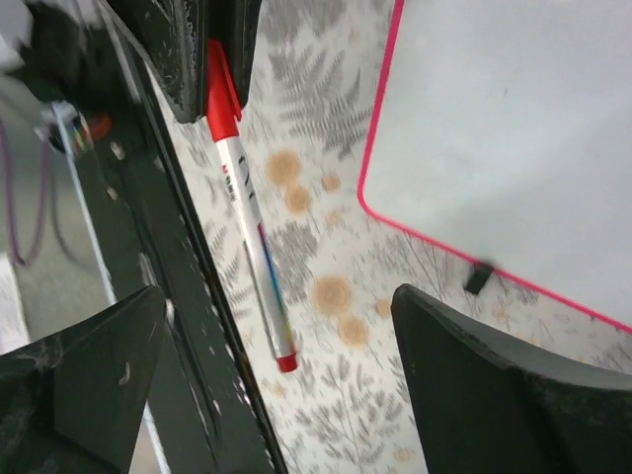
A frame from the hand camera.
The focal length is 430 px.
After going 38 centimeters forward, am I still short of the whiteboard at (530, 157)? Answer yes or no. No.
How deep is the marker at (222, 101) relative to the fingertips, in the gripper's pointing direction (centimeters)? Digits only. 6.6
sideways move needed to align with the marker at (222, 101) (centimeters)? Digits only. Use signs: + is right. -2.2
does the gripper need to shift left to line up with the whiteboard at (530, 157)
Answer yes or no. No.
